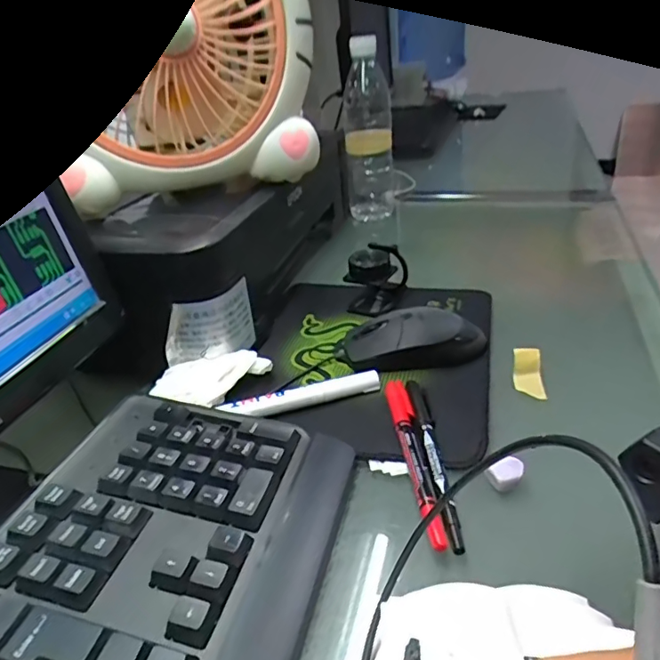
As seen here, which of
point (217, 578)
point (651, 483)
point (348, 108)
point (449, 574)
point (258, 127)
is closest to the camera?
point (651, 483)

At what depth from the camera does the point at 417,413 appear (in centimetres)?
36.1

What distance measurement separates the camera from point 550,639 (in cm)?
21.9

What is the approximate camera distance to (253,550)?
0.267 metres

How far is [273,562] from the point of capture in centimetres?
26.6

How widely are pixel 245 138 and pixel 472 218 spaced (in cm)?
55.0

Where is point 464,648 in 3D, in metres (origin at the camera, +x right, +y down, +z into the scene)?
(0.053, 0.126, 0.210)

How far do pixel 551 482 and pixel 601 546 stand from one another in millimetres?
42

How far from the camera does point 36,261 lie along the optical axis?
1.087ft

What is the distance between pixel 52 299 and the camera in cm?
34.1

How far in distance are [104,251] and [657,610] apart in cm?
37.9

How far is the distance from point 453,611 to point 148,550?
0.147m

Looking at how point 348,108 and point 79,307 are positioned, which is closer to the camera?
point 79,307

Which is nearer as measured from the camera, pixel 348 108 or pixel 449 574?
pixel 449 574

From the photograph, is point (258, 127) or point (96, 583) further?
point (258, 127)

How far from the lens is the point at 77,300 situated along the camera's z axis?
0.359 metres

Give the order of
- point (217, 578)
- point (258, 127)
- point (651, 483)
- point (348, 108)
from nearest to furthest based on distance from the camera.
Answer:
point (651, 483) → point (217, 578) → point (258, 127) → point (348, 108)

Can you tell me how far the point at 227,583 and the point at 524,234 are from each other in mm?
728

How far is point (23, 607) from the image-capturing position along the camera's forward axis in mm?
229

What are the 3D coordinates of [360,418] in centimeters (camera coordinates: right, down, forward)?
(2.2, 6.3, 37.5)

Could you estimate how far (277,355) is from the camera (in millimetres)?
457

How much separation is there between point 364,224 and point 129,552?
1.914 feet

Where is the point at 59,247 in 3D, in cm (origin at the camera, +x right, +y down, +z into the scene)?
(-17.8, -5.4, 34.9)
